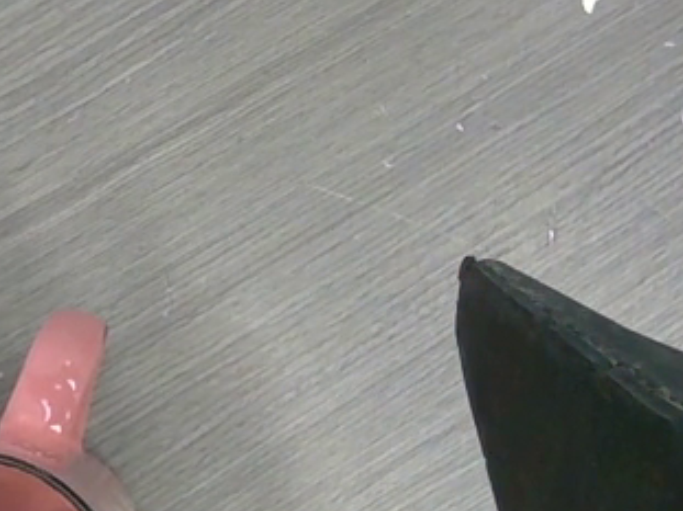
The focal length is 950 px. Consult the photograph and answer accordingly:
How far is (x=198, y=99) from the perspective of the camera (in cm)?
38.1

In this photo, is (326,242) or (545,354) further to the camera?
(326,242)

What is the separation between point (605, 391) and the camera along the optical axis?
0.104 m

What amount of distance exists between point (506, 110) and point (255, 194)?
4.31 inches

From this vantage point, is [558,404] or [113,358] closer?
[558,404]

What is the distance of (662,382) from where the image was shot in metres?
0.100

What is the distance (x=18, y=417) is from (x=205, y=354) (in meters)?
0.123

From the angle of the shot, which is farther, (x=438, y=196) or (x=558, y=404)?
(x=438, y=196)

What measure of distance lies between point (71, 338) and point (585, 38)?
25.9 cm

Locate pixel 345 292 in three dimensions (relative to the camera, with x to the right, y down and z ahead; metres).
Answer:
(0.000, 0.014, 0.379)

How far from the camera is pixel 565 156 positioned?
0.402m

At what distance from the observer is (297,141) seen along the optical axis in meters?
0.385

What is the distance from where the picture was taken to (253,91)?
0.385 metres

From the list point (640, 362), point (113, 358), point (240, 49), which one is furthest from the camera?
point (240, 49)

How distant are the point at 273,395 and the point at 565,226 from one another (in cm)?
13.5

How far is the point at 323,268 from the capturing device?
37.9cm

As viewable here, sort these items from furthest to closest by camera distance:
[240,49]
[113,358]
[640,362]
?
[240,49] > [113,358] > [640,362]

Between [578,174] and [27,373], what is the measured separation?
0.793 ft

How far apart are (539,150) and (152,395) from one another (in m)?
0.184

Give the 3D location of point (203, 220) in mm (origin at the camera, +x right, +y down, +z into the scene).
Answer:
(-55, -14, 374)

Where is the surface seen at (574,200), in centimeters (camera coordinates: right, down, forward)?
(9.2, -2.3, 40.0)

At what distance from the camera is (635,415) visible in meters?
0.098

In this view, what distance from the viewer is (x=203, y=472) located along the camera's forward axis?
0.361 m
